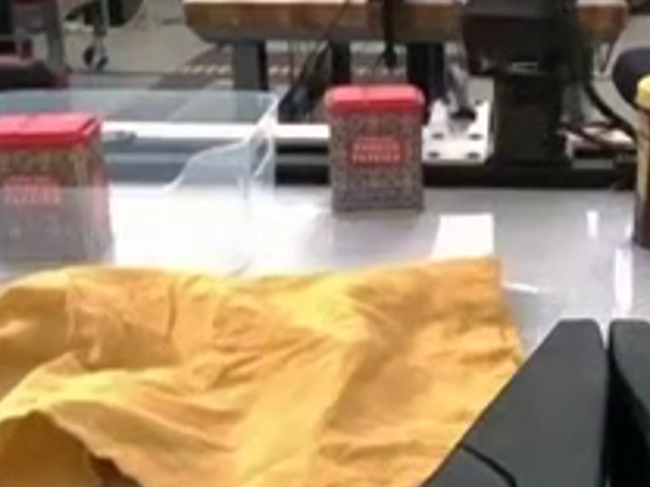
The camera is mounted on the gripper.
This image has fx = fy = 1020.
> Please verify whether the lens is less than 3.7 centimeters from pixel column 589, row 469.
Nope.
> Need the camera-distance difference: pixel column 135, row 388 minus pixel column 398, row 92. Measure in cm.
-23.8
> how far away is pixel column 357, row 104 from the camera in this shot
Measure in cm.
68.9
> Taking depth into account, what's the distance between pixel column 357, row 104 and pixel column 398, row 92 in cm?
3.1
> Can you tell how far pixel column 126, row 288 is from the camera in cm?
54.5
